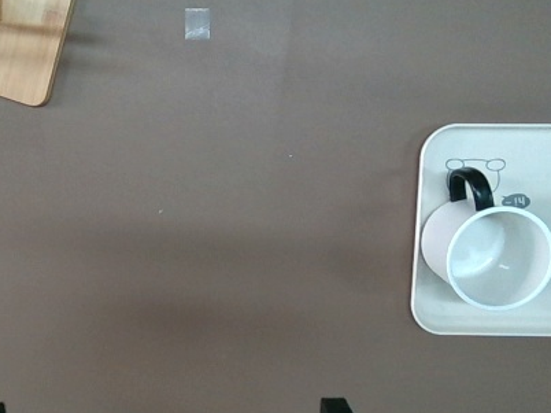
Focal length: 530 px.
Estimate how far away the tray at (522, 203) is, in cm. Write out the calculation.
Physical size ≈ 22.0 cm
Edges: (522, 125), (522, 335)
Size in the image = 335 - 125 = 210 px
Depth = focal length · physical size / size in the image = 530 · 22.0 / 210 = 55.5 cm
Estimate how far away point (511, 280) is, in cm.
51.9
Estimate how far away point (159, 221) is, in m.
0.560
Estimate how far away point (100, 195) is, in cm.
55.9
